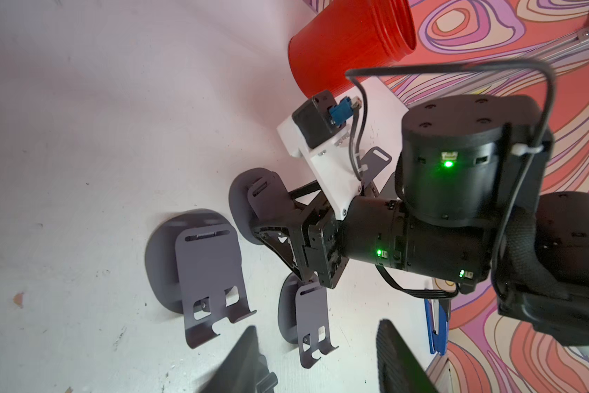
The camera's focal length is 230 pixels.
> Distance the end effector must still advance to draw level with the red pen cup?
That'd be 28.6cm.
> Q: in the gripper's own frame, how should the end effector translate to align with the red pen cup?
I'd say 6.6cm to the right and 13.6cm up.
